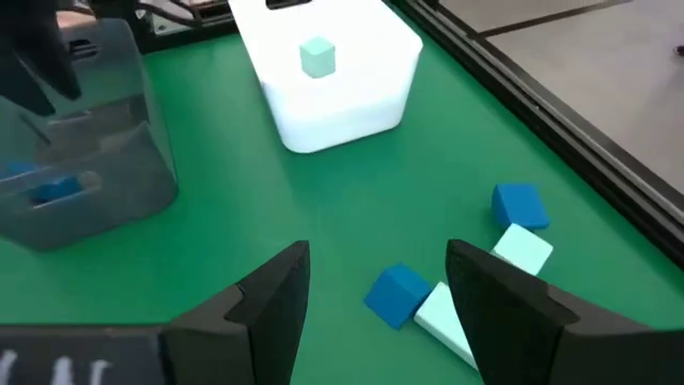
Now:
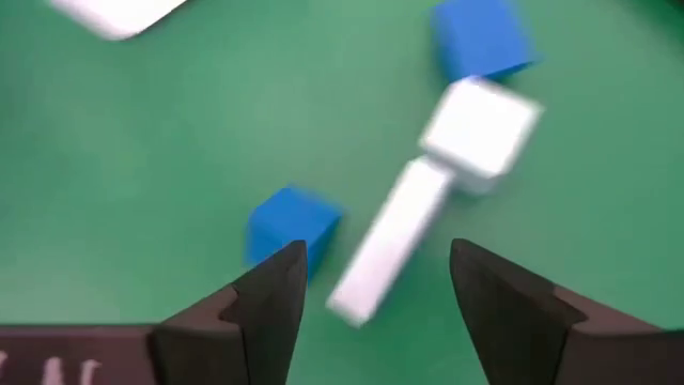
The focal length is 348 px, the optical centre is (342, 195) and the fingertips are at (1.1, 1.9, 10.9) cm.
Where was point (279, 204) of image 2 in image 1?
[397, 269]
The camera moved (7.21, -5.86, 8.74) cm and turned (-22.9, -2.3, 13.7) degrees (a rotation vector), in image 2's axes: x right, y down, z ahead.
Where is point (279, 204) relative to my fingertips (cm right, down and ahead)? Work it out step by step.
In image 1: (397, 269)
Lens distortion: small
Corrected for the turn = (397, 269) rotated by (22.9, 2.3, -13.7) degrees = (411, 112)
Parallax in x = 411 - 279 = 132 px
Pixels from centre = 411 - 342 = 69 px
Depth = (focal length * move right - pixels from centre * move ahead) / parallax = (348 * 7.21 - 69 * 8.74) / 132 = (2509.08 - 603.06) / 132 = 1906.02 / 132 = 14.4 cm
Right of the camera = (x - centre x) * depth / focal length = (279 - 342) * 14.4 / 348 = -2.6 cm
Down from the camera = (y - centre y) * depth / focal length = (204 - 195) * 14.4 / 348 = 0.4 cm
Offset = (right, down, depth) - fingertips = (-2.6, 0.4, 14.4) - (1.1, 1.9, 10.9) = (-3.7, -1.5, 3.5) cm
Would the fingertips close on that exact spot? no
